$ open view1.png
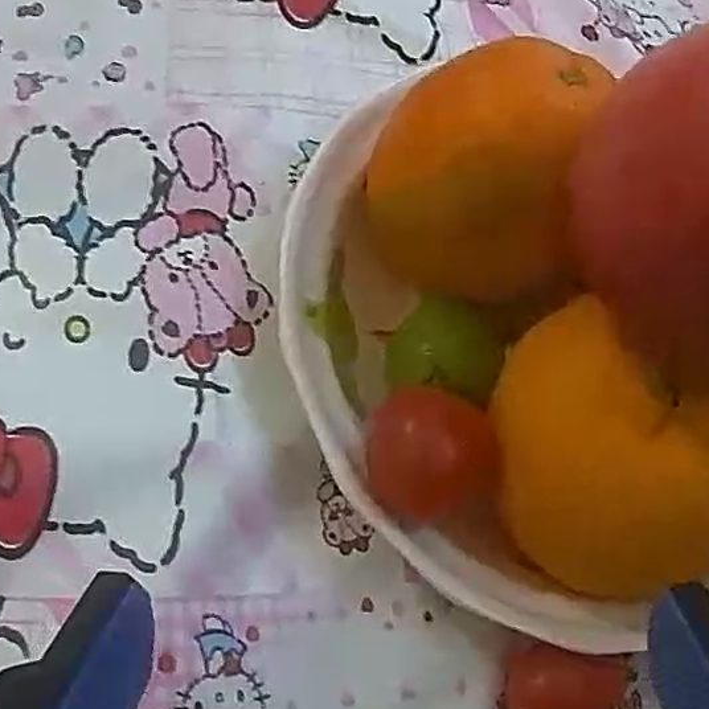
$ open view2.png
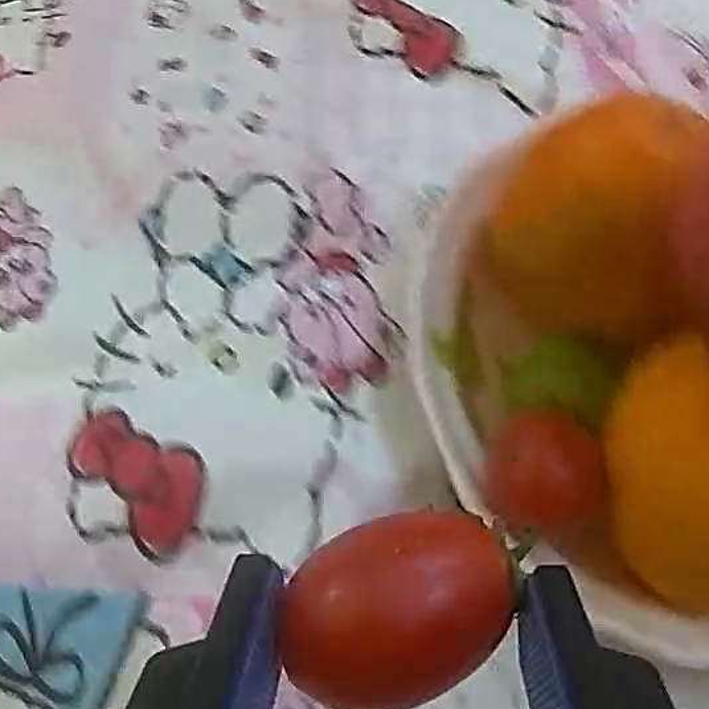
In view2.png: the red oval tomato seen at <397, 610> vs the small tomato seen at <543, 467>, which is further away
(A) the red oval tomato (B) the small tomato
(B) the small tomato
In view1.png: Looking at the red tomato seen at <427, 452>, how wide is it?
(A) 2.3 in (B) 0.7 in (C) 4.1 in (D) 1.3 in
(D) 1.3 in
